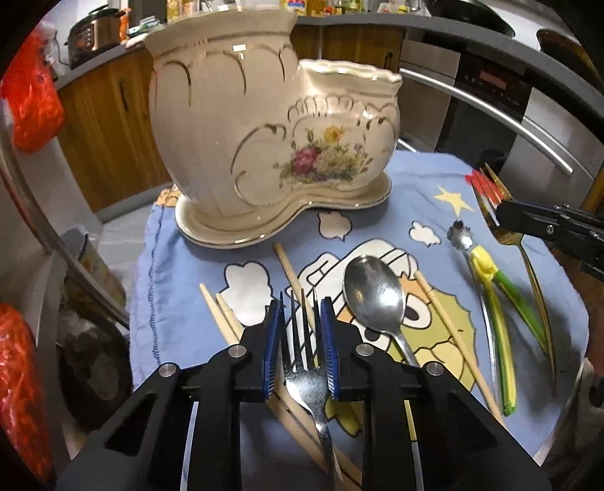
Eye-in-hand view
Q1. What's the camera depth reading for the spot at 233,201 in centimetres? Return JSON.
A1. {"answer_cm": 12.6}

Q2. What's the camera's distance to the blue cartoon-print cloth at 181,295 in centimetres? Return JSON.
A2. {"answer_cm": 13.8}

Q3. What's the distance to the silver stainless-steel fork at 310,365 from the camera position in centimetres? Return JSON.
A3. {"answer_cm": 11.6}

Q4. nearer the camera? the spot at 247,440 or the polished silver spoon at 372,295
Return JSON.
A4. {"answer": "spot at 247,440"}

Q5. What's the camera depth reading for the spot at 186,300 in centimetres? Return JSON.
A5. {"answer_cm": 13.6}

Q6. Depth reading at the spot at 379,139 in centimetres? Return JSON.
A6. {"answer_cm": 13.3}

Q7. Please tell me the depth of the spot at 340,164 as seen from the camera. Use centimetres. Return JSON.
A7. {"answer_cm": 14.3}

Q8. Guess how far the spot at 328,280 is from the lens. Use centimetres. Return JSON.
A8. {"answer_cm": 15.5}

